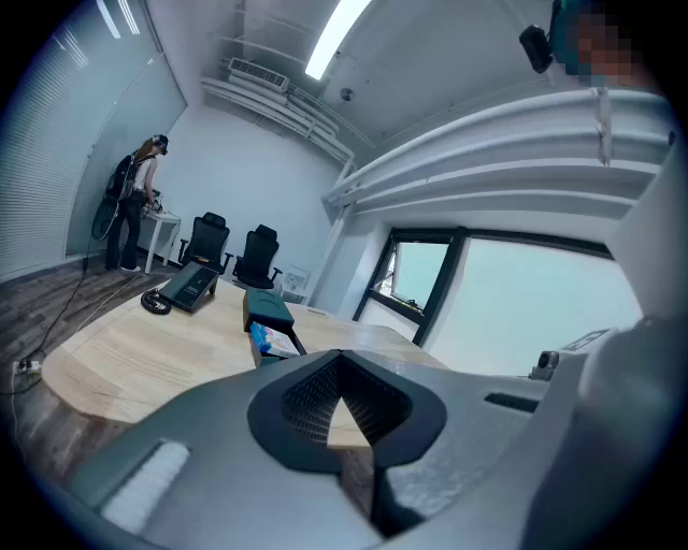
Q1. the surface at column 337, row 133 or the surface at column 192, row 275 nearer to camera
A1. The surface at column 192, row 275, I think.

Q2. So how far is the container located at column 269, row 309 from the surface at column 439, row 212? No need to be exact.
A2. Looks like 146 centimetres.

Q3. How much farther into the scene does the surface at column 438, row 308 lie than the container located at column 269, row 309? No need to be exact.
A3. I'd say 72 centimetres.

Q4. how far away is the surface at column 203, row 298 from the camera in this shot
No need to be exact.
A4. Maybe 48 centimetres.

Q5. i need the depth for the surface at column 234, row 145
No need to be exact.
A5. It's roughly 185 centimetres from the lens.

Q6. Tell me how far into the scene the surface at column 439, row 212 sits, measured from the camera. No need to be exact.
A6. It's 124 centimetres away.

Q7. How far is the surface at column 231, row 194 from the surface at column 337, row 133? No need to be exact.
A7. It comes to 193 centimetres.

Q8. camera to the surface at column 231, row 194 distance pls
No need to be exact.
A8. The surface at column 231, row 194 sits about 202 centimetres away.

